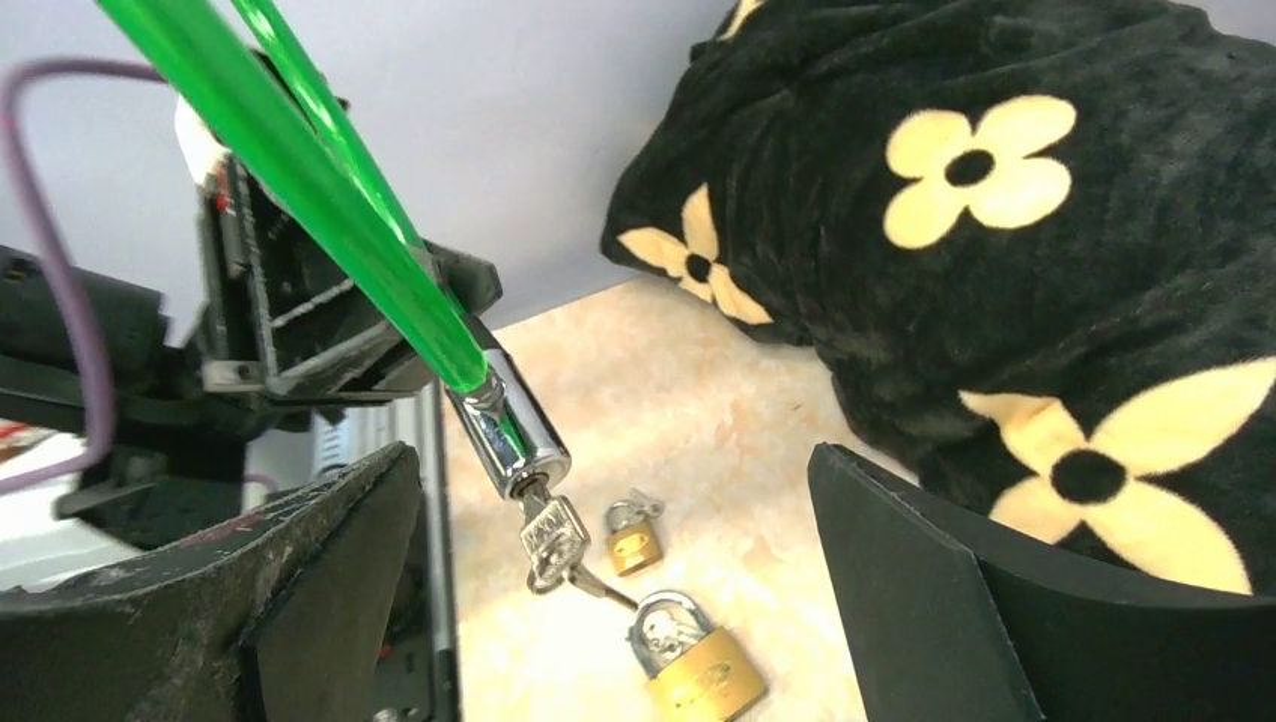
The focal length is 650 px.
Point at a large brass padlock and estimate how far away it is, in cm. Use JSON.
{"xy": [706, 685], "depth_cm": 42.4}
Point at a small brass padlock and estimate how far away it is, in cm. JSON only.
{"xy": [635, 552], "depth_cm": 49.7}
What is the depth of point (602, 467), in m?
0.562
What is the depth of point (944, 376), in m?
0.393
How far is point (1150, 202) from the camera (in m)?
0.324
